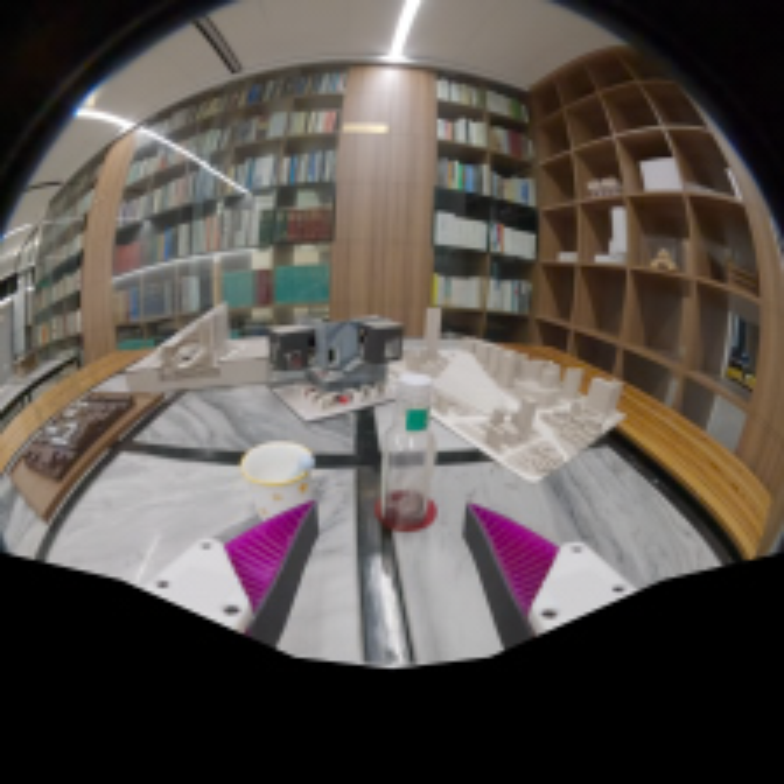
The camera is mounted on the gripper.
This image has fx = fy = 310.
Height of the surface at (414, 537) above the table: 0.0cm
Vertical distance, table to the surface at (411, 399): 19.1cm
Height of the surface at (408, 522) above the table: 2.1cm
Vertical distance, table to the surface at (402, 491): 7.5cm
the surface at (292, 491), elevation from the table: 6.9cm
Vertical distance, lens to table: 31.9cm
